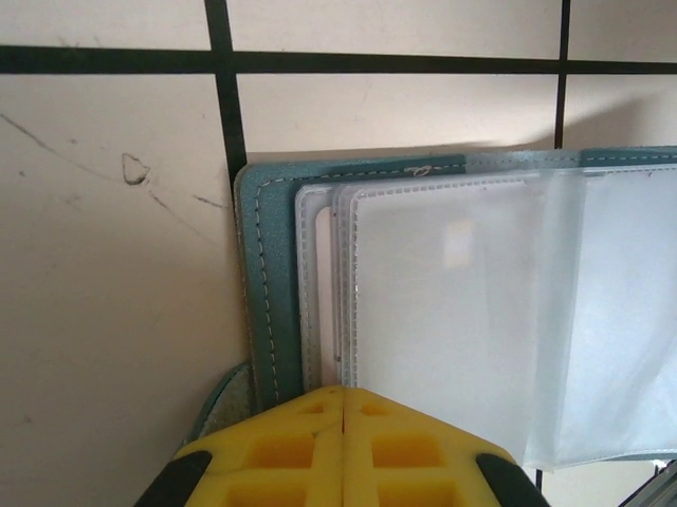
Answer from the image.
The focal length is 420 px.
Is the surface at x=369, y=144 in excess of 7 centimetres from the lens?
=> yes
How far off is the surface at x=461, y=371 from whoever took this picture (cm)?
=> 10.9 centimetres
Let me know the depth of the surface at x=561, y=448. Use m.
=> 0.138 metres
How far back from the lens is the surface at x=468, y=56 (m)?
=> 0.103 metres
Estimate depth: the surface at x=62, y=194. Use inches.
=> 2.6 inches
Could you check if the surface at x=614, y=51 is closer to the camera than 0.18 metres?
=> yes
